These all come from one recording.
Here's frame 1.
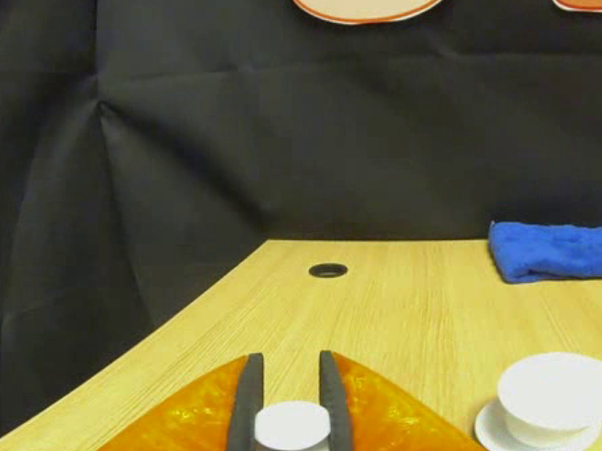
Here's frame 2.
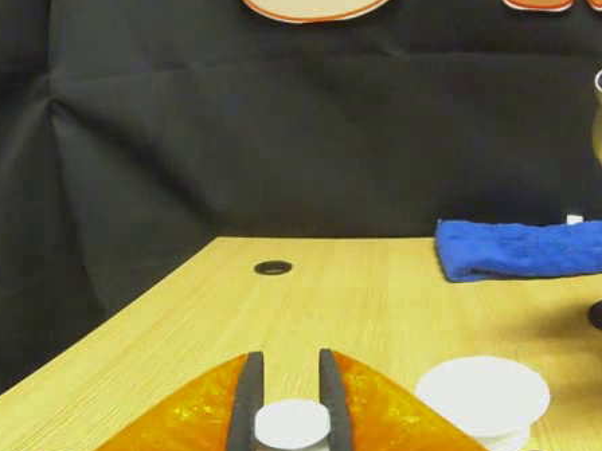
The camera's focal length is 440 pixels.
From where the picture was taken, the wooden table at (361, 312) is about 477 millimetres away.
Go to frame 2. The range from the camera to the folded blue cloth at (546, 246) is 530 millimetres.
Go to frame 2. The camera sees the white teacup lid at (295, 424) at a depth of 104 millimetres.
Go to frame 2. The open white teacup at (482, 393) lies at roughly 227 millimetres from the camera.
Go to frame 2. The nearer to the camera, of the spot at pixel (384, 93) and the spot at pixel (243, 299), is the spot at pixel (243, 299).
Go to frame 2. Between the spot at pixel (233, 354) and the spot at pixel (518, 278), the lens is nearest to the spot at pixel (233, 354).
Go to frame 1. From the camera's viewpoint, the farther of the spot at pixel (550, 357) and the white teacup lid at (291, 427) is the spot at pixel (550, 357).
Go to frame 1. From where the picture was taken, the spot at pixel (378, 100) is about 629 millimetres away.
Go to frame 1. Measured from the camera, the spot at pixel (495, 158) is 613 millimetres away.
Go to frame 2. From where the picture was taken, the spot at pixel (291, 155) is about 680 millimetres away.
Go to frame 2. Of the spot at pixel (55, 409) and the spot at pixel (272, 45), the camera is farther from the spot at pixel (272, 45).
